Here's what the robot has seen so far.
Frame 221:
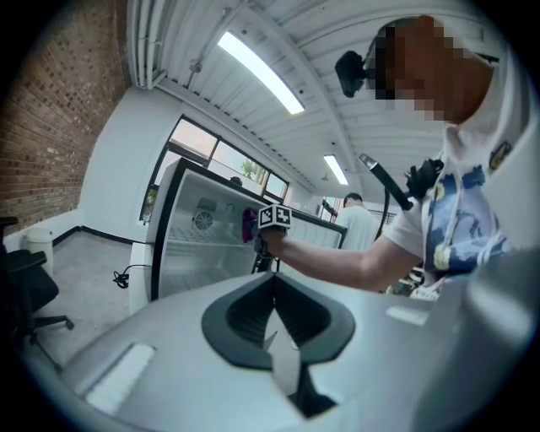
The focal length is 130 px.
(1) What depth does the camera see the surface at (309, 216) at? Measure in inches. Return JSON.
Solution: {"answer_in": 21.7}
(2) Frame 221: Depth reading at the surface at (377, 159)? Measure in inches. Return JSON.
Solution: {"answer_in": 74.4}
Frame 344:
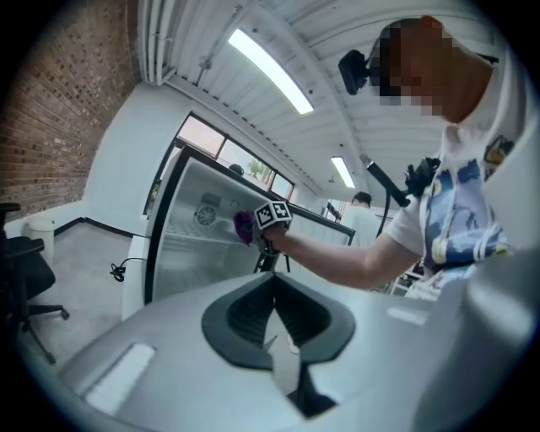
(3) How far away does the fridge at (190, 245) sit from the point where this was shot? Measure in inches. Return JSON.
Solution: {"answer_in": 18.9}
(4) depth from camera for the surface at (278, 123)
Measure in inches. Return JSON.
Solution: {"answer_in": 80.9}
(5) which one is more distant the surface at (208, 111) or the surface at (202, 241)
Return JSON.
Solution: {"answer": "surface at (208, 111)"}
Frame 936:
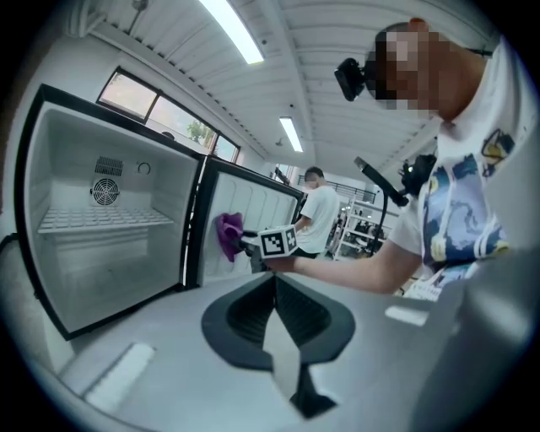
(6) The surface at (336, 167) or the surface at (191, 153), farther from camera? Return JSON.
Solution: {"answer": "surface at (336, 167)"}
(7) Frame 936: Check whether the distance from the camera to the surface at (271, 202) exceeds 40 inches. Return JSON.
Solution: {"answer": false}
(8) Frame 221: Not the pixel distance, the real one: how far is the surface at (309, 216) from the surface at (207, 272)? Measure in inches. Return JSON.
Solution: {"answer_in": 21.6}
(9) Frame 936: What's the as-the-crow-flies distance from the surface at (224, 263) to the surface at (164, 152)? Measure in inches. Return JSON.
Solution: {"answer_in": 14.7}
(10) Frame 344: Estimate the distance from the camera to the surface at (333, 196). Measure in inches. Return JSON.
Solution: {"answer_in": 159.8}
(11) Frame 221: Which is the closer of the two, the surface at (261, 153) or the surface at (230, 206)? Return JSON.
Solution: {"answer": "surface at (230, 206)"}
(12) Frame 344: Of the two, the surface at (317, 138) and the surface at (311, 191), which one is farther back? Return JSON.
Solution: {"answer": "surface at (311, 191)"}
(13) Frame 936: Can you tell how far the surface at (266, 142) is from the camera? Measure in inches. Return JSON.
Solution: {"answer_in": 134.2}
